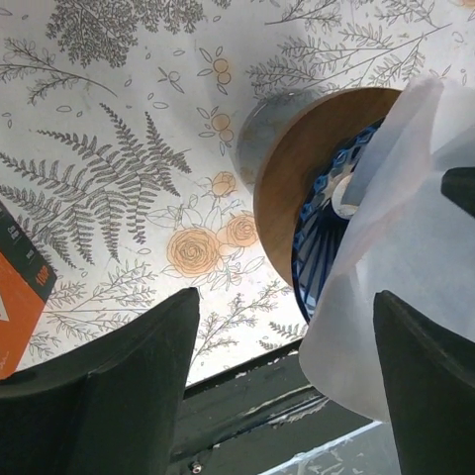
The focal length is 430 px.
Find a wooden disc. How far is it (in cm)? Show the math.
Location: (335, 118)
Endpoints: (263, 247), (352, 89)
Size in pixels = sqrt((352 - 263)^2 + (247 - 89)^2) = 181 px
Physical size ≈ 7.5 cm
Distance = focal length * physical size / size in pixels = 430 * 7.5 / 181 = 17.8 cm
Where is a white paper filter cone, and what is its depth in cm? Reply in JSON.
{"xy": [421, 251], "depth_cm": 14.8}
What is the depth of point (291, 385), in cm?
39.5
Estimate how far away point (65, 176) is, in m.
0.285
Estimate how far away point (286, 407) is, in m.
0.401
